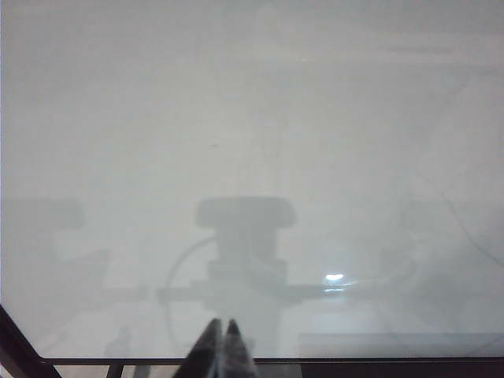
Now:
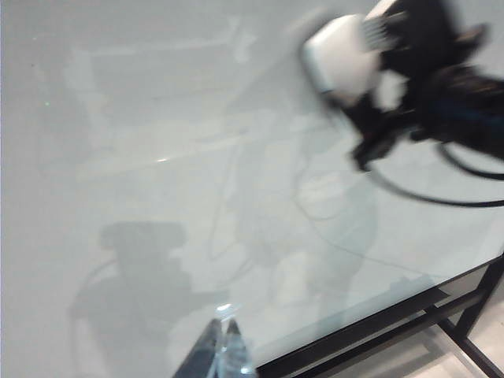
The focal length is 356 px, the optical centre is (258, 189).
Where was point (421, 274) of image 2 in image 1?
out of view
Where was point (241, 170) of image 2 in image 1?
out of view
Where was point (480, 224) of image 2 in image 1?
out of view
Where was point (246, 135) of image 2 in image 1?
out of view
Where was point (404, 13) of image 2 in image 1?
moved
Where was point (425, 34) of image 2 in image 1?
moved
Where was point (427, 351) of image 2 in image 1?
out of view
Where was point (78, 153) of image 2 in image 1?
out of view
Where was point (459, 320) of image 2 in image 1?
out of view
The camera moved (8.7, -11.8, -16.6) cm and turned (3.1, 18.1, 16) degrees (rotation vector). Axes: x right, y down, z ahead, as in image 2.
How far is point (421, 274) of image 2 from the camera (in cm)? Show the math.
Same point in image 1: out of view, so can't triangulate
Depth by eye: about 67.7 cm
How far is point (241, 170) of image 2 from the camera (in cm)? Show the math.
Same point in image 1: out of view, so can't triangulate
Depth by eye: about 36.2 cm
